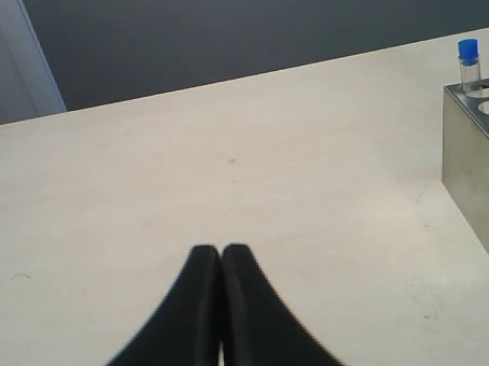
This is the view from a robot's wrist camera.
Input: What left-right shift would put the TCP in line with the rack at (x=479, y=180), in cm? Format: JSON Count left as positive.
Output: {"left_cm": -18.0}
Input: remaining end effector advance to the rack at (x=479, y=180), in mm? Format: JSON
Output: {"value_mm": 232}
